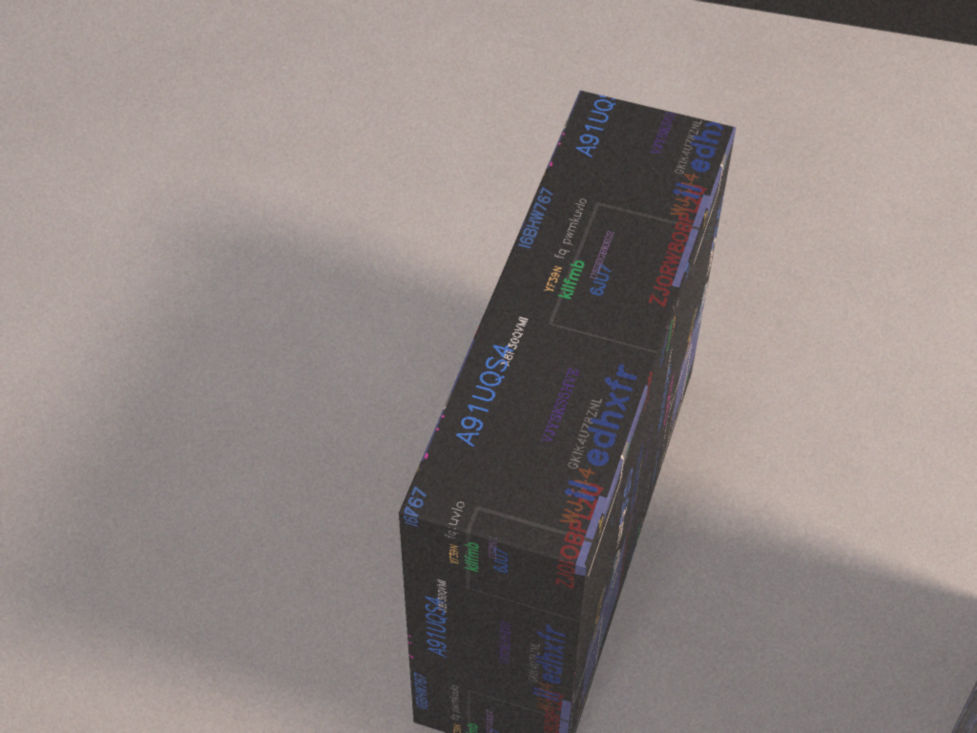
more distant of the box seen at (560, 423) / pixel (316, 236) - Pixel (316, 236).
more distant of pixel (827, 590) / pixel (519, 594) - Pixel (827, 590).
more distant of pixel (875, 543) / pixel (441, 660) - Pixel (875, 543).
